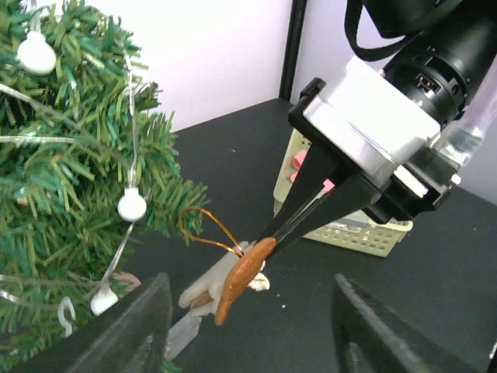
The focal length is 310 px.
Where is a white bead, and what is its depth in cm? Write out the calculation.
Location: (36, 56)
Endpoints: (22, 64), (49, 46)
Size in the image = sqrt((49 - 22)**2 + (64 - 46)**2) = 32 px
Actual size ~ 1.5 cm
Distance from the camera = focal length * actual size / size in the image = 310 * 1.5 / 32 = 14.5 cm
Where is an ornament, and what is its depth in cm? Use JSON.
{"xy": [106, 298], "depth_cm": 18.2}
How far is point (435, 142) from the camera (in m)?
0.11
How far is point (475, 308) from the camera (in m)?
0.44
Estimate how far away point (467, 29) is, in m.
0.17
